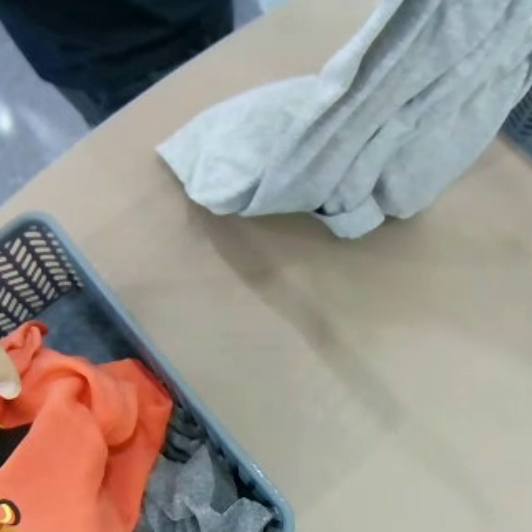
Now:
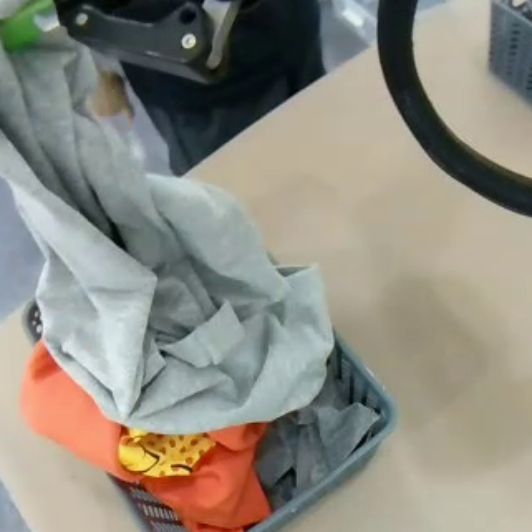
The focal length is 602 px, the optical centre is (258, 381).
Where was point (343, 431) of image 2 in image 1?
[228, 530]
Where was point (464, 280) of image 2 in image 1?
[371, 314]
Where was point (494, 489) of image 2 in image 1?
out of view
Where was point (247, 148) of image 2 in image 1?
[108, 146]
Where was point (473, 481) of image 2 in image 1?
out of view
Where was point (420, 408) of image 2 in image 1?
[319, 475]
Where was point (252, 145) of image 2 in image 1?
[114, 141]
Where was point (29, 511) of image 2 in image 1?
out of view
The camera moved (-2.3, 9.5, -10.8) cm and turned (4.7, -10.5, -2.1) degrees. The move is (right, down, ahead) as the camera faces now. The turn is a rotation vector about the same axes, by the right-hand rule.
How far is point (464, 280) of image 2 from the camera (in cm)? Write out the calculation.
Same point in image 1: (371, 314)
Lens distortion: too large to triangulate
Estimated depth ≈ 61.3 cm
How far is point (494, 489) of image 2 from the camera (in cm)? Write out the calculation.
Same point in image 1: out of view, so can't triangulate
Estimated depth ≈ 54.7 cm
